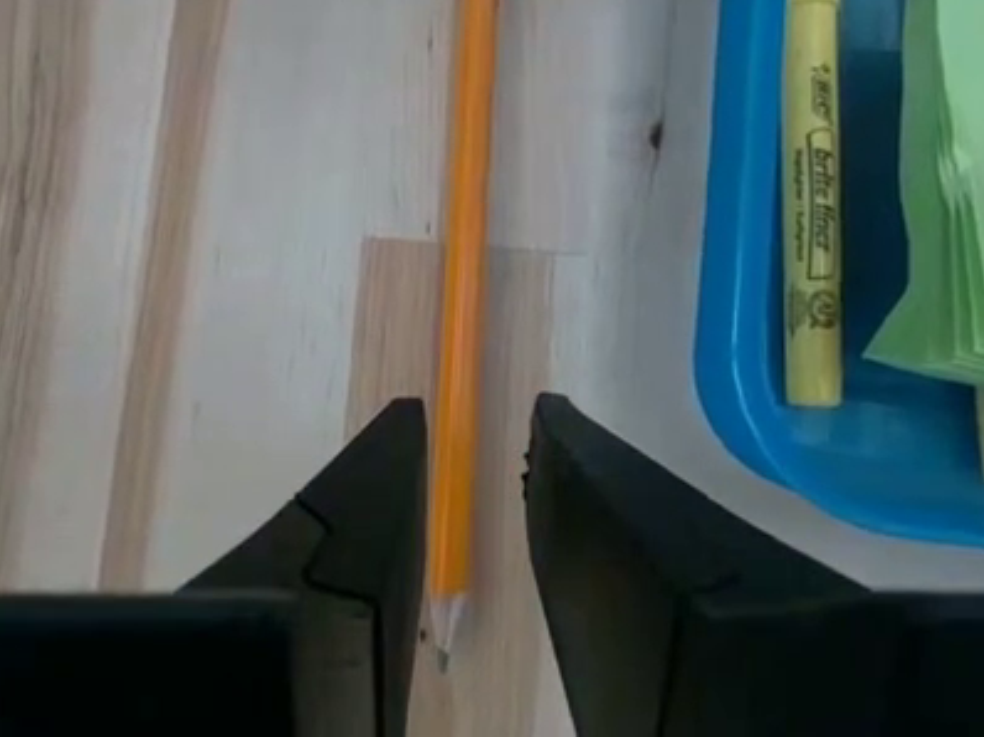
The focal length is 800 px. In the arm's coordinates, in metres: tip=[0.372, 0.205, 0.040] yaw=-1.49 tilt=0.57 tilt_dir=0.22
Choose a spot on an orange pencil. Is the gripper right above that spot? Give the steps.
Orange pencil: pixel (448, 426)
Where the gripper would land: (478, 435)
Error right in the image ≈ -0.006 m
Error up in the image ≈ 0.002 m
Image right, in the arm's axes = (cos(yaw), sin(yaw)) = (cos(-1.49), sin(-1.49)) = (0.081, -0.997)
Image up, in the arm's axes = (-sin(yaw), cos(yaw)) = (0.997, 0.081)
Move = error right × image right + error up × image up = -0.006 × (0.081, -0.997) + 0.002 × (0.997, 0.081) = (0.002, 0.006) m
New position = tip + move = (0.372, 0.205) + (0.002, 0.006) = (0.374, 0.211) m
Distance to move = √(0.002² + 0.006²) = 0.006 m
Lined up (within 0.02 m)? 0.006 < 0.02, so yes
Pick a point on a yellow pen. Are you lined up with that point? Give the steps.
Yellow pen: pixel (812, 102)
Where the gripper would land: (478, 435)
Error right in the image ≈ 0.061 m
Error up in the image ≈ 0.059 m
Image right, in the arm's axes = (cos(yaw), sin(yaw)) = (cos(-1.49), sin(-1.49)) = (0.081, -0.997)
Image up, in the arm's axes = (-sin(yaw), cos(yaw)) = (0.997, 0.081)
Move = error right × image right + error up × image up = 0.061 × (0.081, -0.997) + 0.059 × (0.997, 0.081) = (0.064, -0.056) m
New position = tip + move = (0.372, 0.205) + (0.064, -0.056) = (0.436, 0.149) m
Distance to move = √(0.064² + (-0.056)²) = 0.085 m
Lined up (within 0.02 m)? 0.085 ≥ 0.02, so no
